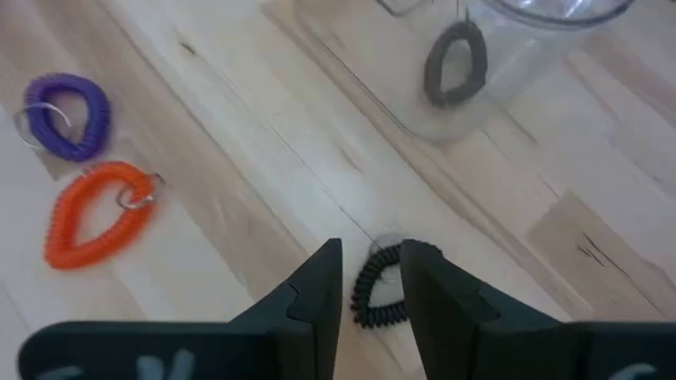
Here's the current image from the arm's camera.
Q: Looking at this photo, what's the depth of the spot at (615, 273) in centimetres? Tell me briefly.
A: It's 18.0 cm away.
Q: So how far is the spot at (615, 273) from the black coil at (381, 287) in centimetres? Tell me briefly.
A: Just about 12.5 cm.
Q: Can you tell how far the black coil at (381, 287) is from the camera in centimetres? Tell me briefly.
A: The depth is 17.2 cm.
Q: Depth to the spot at (443, 284), please. (Unit: centimetres) Tell me briefly.
A: It's about 7.4 cm away.
Q: I need to know which of the spot at (570, 247) and the spot at (286, 306) is farther from the camera. Tell me briefly.
A: The spot at (570, 247), I'd say.
Q: What's the depth of the spot at (605, 208) in this frame in centimetres? Tell me briefly.
A: About 19.0 cm from the camera.
